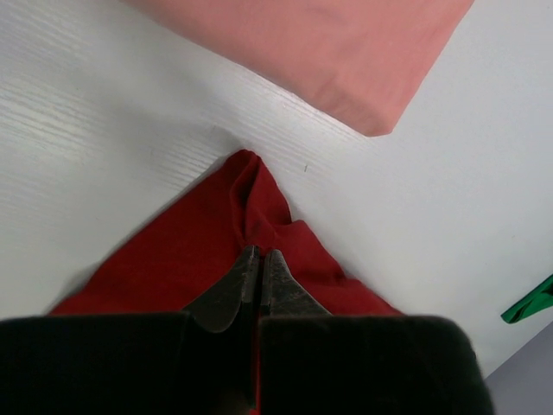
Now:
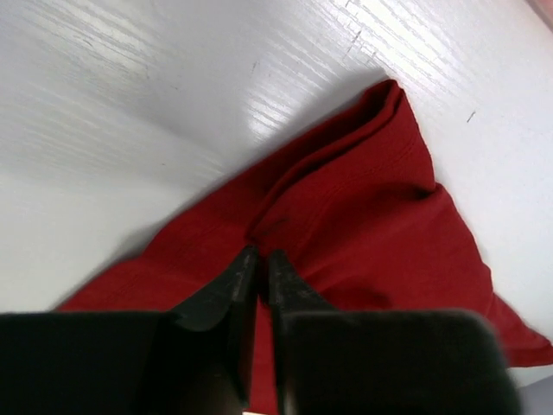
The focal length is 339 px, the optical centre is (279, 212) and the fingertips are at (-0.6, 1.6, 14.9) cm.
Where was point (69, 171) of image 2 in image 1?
[27, 230]
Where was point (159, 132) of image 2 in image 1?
[92, 197]
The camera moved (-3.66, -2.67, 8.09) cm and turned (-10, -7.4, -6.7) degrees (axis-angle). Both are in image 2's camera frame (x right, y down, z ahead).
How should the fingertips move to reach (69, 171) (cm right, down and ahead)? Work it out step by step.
Match in image 1: (27, 230)
Lens distortion: small
Without the rotation = (27, 230) rotated by (10, 7.4, 6.7) degrees = (90, 146)
Shift in y = 146 - 171 = -25 px
Pixels from centre = 146 - 212 = -66 px
Depth = (focal length * move down - pixels from centre * move ahead) / shift = (339 * (-2.67) - (-66) * 8.09) / (-25) = (-905.13 - (-533.94)) / (-25) = -371.19 / (-25) = 14.8 cm
Right of the camera = (x - centre x) * depth / focal length = (69 - 279) * 14.8 / 339 = -9.2 cm
Down from the camera = (y - centre y) * depth / focal length = (171 - 212) * 14.8 / 339 = -1.8 cm
Offset = (right, down, depth) - fingertips = (-9.2, -1.8, 14.8) - (-0.6, 1.6, 14.9) = (-8.6, -3.4, -0.1) cm
If I closed now, would that point be between the fingertips? no
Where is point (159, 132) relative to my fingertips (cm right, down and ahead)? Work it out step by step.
Match in image 1: (92, 197)
Lens distortion: small, but the parallax is too slight for a reliable depth
Depth by eye: about 14.5 cm
Right of the camera = (x - centre x) * depth / focal length = (159 - 279) * 14.5 / 339 = -5.1 cm
Down from the camera = (y - centre y) * depth / focal length = (132 - 212) * 14.5 / 339 = -3.4 cm
Offset = (right, down, depth) - fingertips = (-5.1, -3.4, 14.5) - (-0.6, 1.6, 14.9) = (-4.5, -5.0, -0.4) cm
If I closed now, would that point be between the fingertips? no
